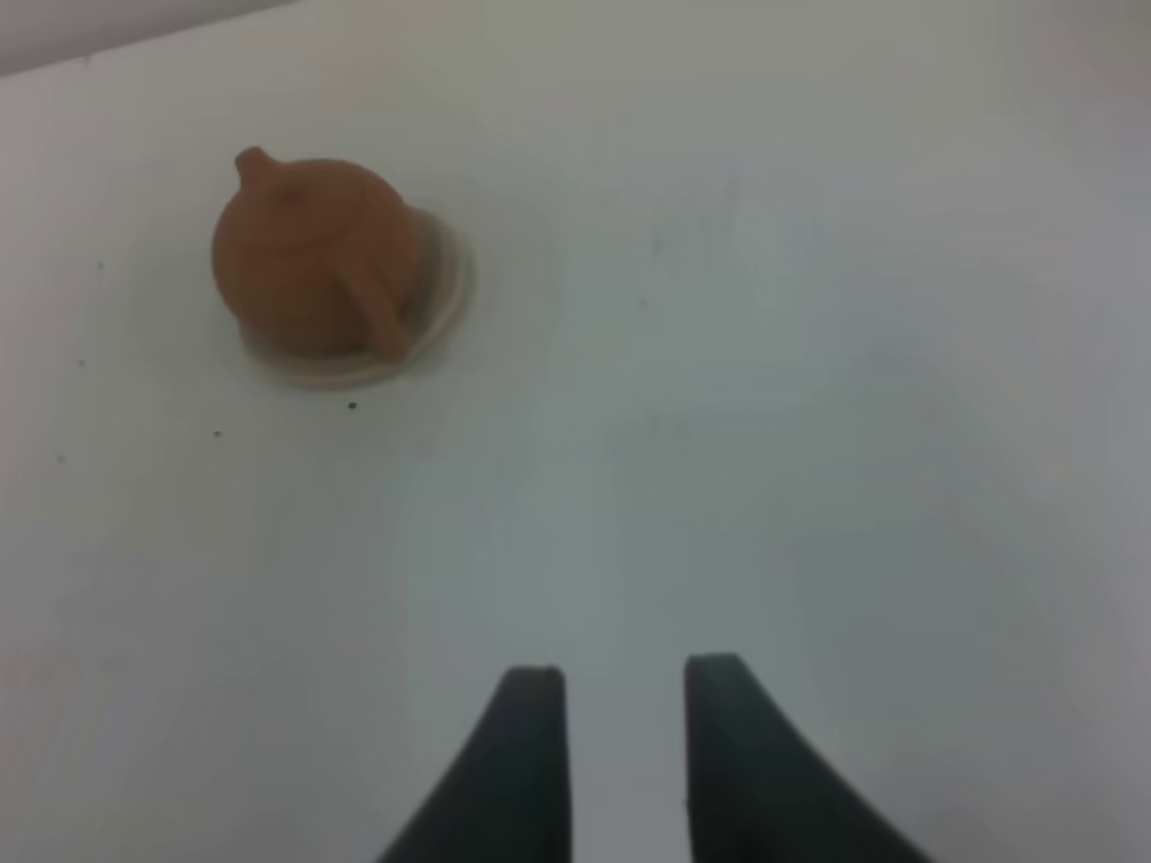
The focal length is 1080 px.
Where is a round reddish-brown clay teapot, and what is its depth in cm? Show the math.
Position in the image: (317, 250)
Edge pixels: (215, 241), (419, 273)
Apparent size = √((419 - 215)² + (273 - 241)²) = 206 px
Physical size ≈ 8.4 cm
Distance from the camera = focal length × physical size / apparent size = 1080 × 8.4 / 206 = 44.0 cm
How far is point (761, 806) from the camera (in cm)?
8.5
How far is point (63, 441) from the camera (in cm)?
49.7
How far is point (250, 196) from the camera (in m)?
0.448
